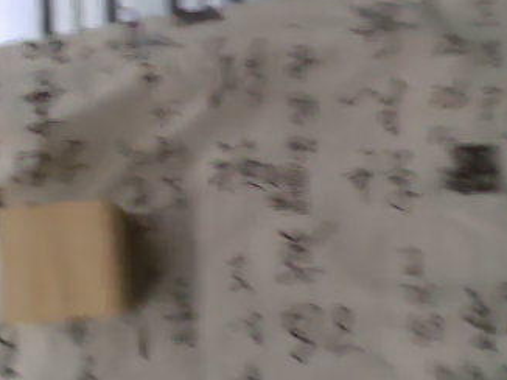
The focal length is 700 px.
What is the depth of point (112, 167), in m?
0.417
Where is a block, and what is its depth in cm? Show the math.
Location: (62, 237)
Endpoints: (61, 202), (68, 319)
Apparent size = sqrt((68 - 61)**2 + (319 - 202)**2) = 117 px
True size ~ 5.9 cm
Distance = focal length * true size / apparent size = 700 * 5.9 / 117 = 35.3 cm
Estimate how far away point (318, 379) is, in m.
0.414
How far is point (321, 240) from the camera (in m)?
0.425
